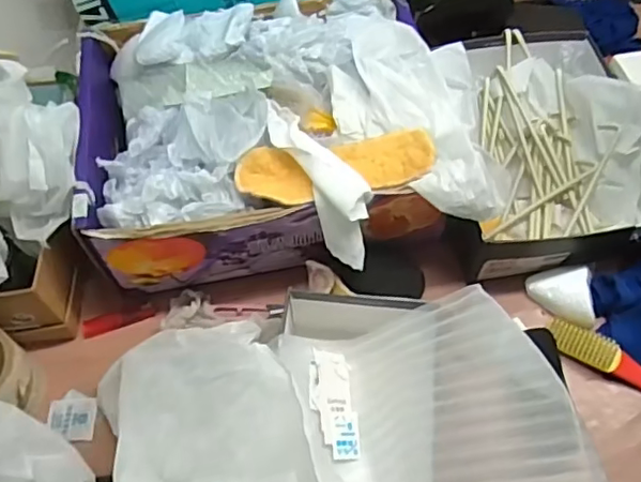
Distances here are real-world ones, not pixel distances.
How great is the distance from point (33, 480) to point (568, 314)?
0.56 m

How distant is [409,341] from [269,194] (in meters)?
0.21

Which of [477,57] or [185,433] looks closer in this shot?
[185,433]

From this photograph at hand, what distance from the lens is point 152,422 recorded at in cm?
54.3

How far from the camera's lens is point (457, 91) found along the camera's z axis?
2.124 ft

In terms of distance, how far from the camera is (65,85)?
770 millimetres

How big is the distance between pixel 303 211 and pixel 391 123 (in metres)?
0.14

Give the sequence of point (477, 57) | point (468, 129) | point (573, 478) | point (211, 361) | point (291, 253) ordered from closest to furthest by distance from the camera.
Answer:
point (573, 478), point (211, 361), point (468, 129), point (291, 253), point (477, 57)

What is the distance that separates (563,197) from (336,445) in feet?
1.34

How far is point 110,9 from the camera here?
74.6cm

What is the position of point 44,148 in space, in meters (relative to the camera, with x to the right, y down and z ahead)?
(-0.263, -0.089, 0.600)

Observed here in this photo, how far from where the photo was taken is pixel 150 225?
2.042 ft

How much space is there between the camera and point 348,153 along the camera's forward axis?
641 millimetres

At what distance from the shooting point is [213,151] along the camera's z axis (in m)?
0.64

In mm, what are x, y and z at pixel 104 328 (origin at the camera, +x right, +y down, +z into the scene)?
(-246, 99, 720)

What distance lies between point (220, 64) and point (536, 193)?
41.2cm

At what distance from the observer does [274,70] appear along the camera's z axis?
70.5 centimetres

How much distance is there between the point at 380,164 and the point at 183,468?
13.34 inches

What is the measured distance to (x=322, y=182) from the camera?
60.2cm

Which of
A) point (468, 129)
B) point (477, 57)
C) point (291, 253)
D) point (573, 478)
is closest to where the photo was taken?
point (573, 478)

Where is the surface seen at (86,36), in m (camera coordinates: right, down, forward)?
(-0.280, -0.245, 0.745)

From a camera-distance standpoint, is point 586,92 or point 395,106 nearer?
point 395,106

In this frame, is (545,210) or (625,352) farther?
(545,210)
